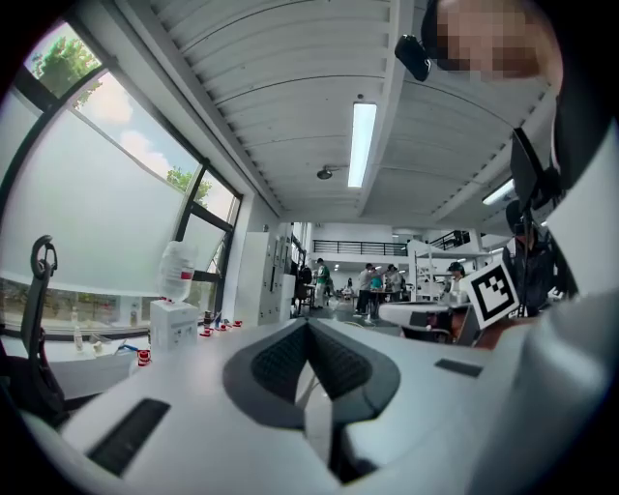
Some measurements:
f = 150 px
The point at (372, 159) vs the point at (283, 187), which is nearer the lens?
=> The point at (372, 159)
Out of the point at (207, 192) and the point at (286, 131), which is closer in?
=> The point at (286, 131)
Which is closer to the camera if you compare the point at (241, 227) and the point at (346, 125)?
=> The point at (346, 125)
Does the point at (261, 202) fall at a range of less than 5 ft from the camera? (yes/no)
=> No
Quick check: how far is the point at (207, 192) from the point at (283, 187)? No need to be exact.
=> 4 ft
